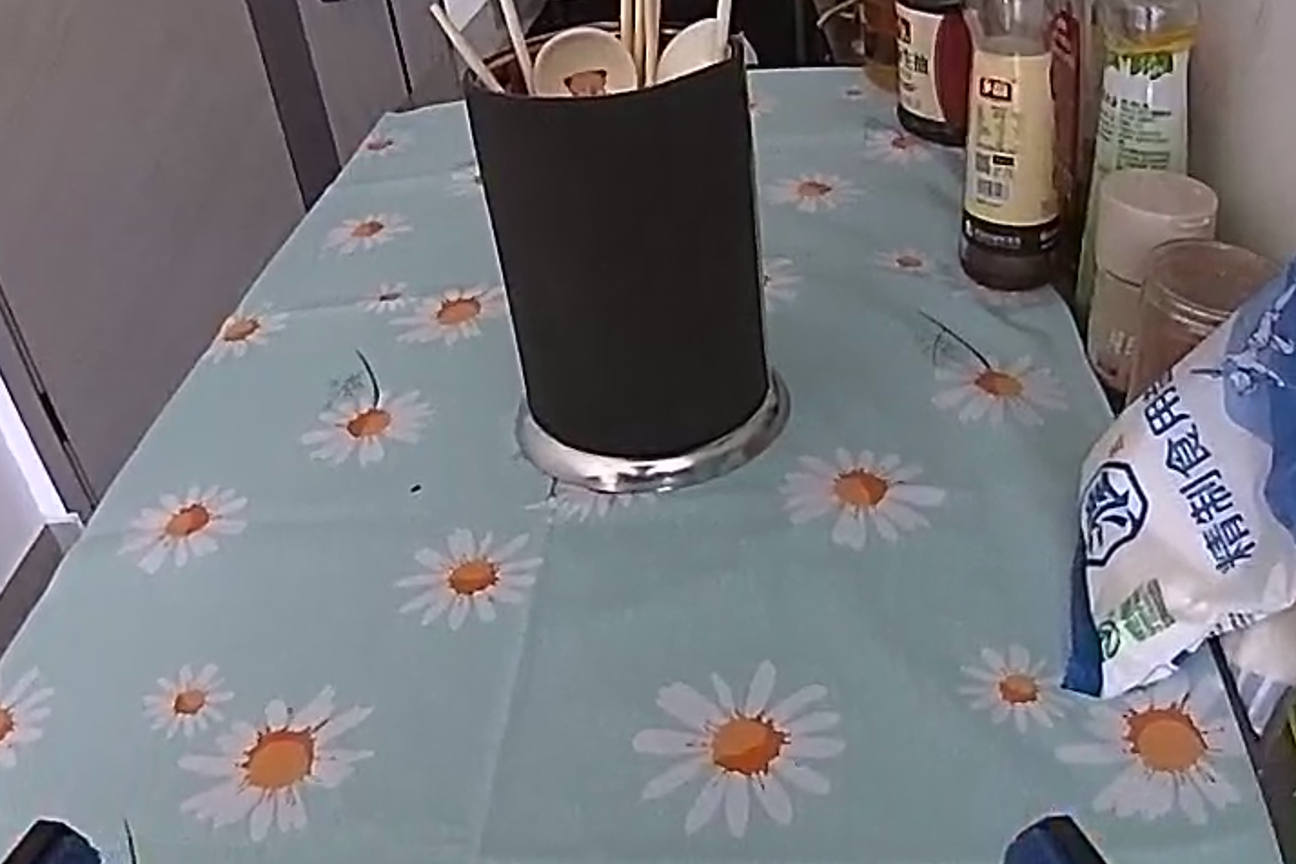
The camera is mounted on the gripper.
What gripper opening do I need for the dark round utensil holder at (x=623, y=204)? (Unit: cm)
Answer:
9.9 centimeters.
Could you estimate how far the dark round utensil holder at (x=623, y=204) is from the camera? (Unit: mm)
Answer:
385 millimeters.
